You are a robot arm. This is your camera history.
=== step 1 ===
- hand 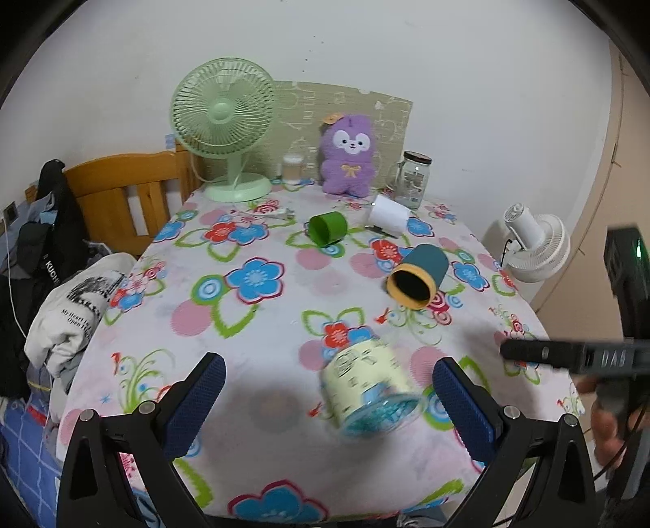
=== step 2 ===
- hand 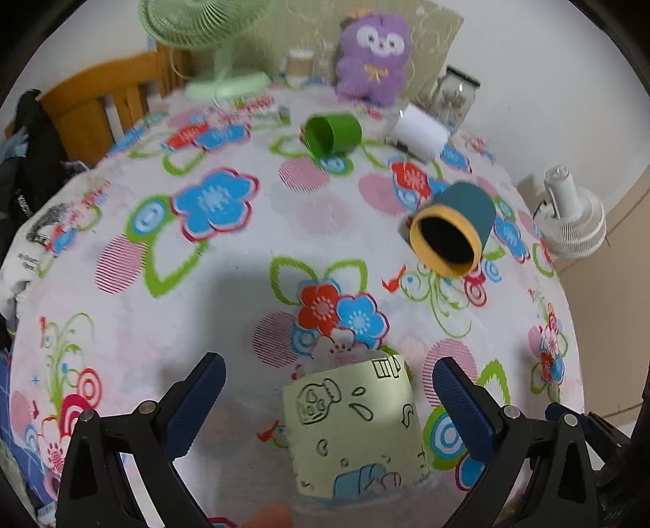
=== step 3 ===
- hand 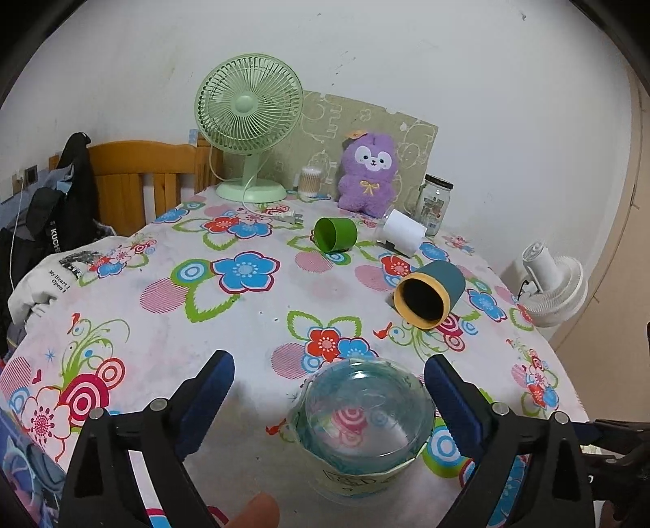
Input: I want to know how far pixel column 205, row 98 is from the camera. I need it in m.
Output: It's 0.345 meters away.
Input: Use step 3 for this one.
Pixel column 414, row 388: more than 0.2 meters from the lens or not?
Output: no
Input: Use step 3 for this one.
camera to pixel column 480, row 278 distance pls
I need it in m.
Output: 0.439 meters.
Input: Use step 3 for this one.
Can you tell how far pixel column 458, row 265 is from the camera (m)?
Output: Its depth is about 0.457 meters.
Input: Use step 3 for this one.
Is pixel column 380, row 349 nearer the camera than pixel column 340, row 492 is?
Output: no
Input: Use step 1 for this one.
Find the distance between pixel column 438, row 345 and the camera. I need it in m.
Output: That's 0.285 meters.
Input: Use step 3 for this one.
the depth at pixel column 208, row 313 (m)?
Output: Pixel column 208, row 313 sits about 0.224 meters away.
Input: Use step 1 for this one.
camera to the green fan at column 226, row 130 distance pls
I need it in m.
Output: About 0.380 meters.
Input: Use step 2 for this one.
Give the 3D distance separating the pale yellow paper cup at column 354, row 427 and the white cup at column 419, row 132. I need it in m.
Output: It comes to 0.325 meters.
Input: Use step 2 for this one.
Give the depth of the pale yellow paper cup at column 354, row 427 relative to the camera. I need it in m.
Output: 0.092 meters, roughly.
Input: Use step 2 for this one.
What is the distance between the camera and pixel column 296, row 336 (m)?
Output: Looks like 0.166 meters.
